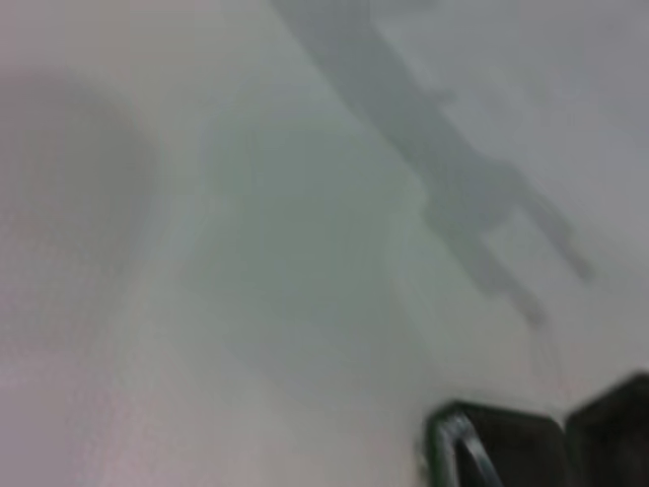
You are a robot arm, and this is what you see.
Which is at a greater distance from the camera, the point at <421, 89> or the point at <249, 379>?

The point at <421, 89>.

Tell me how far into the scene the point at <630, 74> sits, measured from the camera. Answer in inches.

About 21.3 in.

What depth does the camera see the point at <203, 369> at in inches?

About 9.3 in.

